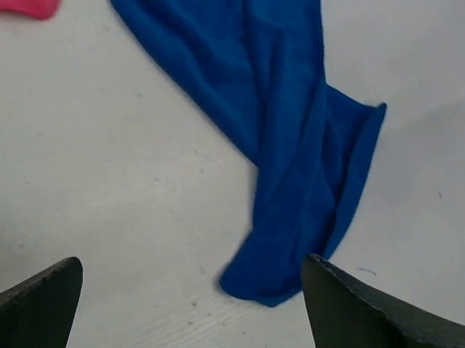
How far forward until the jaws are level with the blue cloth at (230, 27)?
~296 millimeters
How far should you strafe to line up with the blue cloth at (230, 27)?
right: 27 millimeters
